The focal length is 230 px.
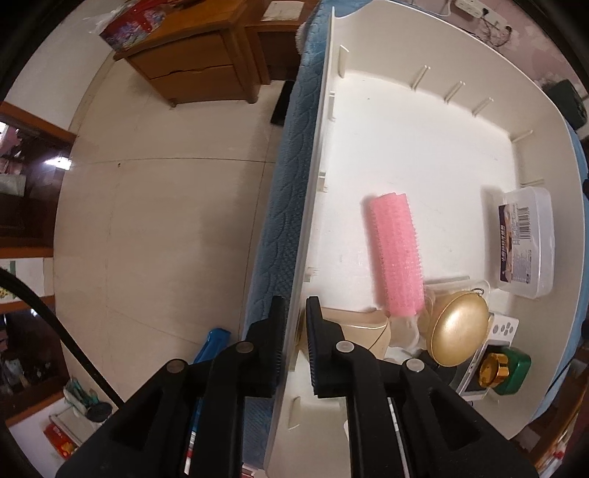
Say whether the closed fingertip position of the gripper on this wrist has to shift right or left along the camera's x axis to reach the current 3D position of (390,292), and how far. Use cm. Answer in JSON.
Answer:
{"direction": "right", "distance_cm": 6.2}

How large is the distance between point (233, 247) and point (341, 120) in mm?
734

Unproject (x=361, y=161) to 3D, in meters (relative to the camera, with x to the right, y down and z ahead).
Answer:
(0.049, -0.063, 0.155)

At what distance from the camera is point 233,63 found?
0.589m

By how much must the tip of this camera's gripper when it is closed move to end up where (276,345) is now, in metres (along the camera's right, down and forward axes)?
(-0.007, 0.002, -0.053)

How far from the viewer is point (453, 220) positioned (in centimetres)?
15.2

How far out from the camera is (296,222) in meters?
0.160

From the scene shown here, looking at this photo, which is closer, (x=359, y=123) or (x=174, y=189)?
(x=359, y=123)

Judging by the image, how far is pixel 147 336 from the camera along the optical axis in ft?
2.756

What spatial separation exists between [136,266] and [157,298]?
18.7 cm

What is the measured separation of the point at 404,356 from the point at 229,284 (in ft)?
2.483

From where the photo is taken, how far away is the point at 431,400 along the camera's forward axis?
0.156ft

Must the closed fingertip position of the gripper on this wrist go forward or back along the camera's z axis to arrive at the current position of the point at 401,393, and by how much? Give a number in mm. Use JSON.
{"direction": "back", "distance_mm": 75}

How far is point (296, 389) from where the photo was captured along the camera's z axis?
15.8cm

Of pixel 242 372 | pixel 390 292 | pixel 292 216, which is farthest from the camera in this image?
pixel 292 216

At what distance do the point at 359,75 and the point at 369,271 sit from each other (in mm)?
170

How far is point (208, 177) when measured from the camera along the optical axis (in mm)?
844

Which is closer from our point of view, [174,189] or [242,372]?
[242,372]

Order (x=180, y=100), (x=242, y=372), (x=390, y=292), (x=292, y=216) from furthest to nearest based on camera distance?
(x=180, y=100)
(x=292, y=216)
(x=390, y=292)
(x=242, y=372)

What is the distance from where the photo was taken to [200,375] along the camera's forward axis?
63 millimetres

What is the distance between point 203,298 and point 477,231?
88.7 cm

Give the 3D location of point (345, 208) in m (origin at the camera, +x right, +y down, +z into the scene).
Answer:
(0.036, -0.027, 0.156)

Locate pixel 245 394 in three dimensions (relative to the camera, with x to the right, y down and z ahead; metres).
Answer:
(-0.016, 0.049, 0.062)

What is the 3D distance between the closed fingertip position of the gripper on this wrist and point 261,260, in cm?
4.9

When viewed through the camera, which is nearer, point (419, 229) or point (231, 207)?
point (419, 229)

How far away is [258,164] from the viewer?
84.2 cm

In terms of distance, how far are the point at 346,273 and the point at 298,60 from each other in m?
0.968
